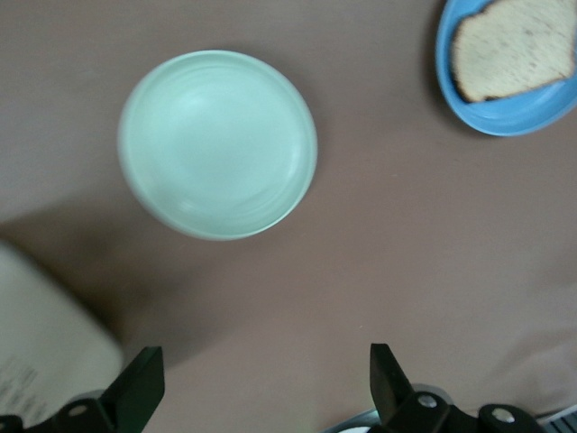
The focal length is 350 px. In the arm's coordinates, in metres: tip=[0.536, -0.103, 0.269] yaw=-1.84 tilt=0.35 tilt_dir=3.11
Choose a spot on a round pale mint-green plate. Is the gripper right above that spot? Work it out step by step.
Round pale mint-green plate: at (217, 144)
Where the gripper would land: (261, 179)
Offset right in the image ~ -0.046 m
Offset up in the image ~ 0.041 m
Image right, in the arm's axes = (cos(yaw), sin(yaw)) = (cos(-1.84), sin(-1.84)) = (-0.266, -0.964)
Image up, in the arm's axes = (-sin(yaw), cos(yaw)) = (0.964, -0.266)
Move = offset right * image right + offset up * image up = -0.046 * (-0.266, -0.964) + 0.041 * (0.964, -0.266) = (0.052, 0.033) m
New position = tip + move = (0.536, -0.103) + (0.052, 0.033) = (0.588, -0.070) m
Length of the move = sqrt(0.052**2 + 0.033**2) = 0.062 m
Lined up (within 0.02 m)? 0.062 >= 0.02, so no
